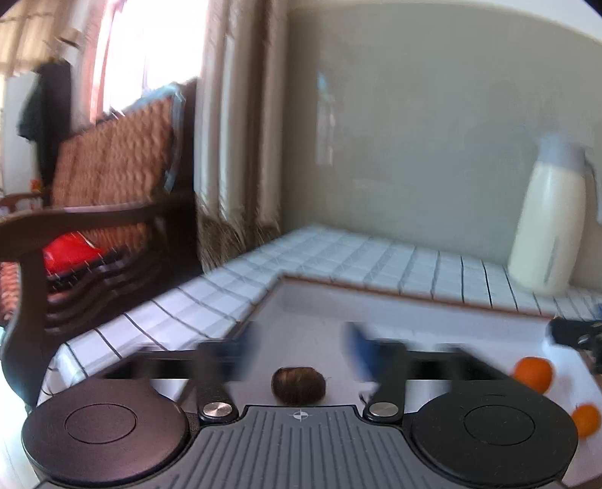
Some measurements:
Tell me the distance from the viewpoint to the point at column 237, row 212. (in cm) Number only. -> 60.5
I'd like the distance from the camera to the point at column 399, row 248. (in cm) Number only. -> 52.5
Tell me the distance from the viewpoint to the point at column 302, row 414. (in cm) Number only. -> 5.7
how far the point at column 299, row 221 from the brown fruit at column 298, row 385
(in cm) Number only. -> 53.6
